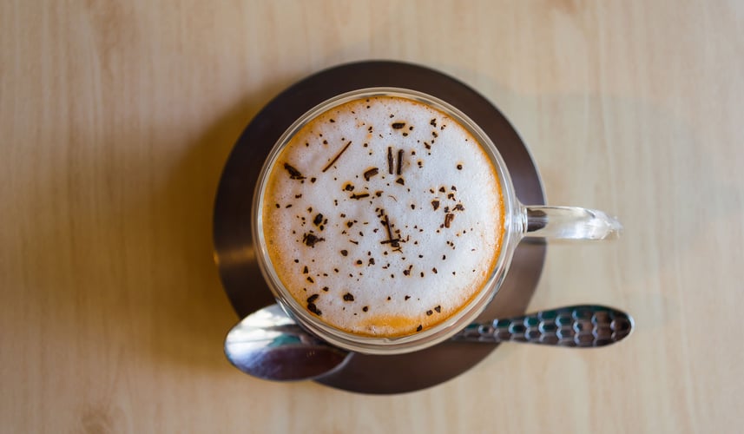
In real life, the clear glass mug is about 5.0 inches long.
The round saucer at pixel (247, 174) measures 5.2 inches across.
The longest measurement of the metal spoon is around 6.3 inches.
A gripper closing on the glass coffee cup needs an opening of about 3.5 inches.
The glass coffee cup appears at a camera distance of 10.3 inches.
A grasp on the clear glass mug requires a jaw opening of about 3.5 inches.
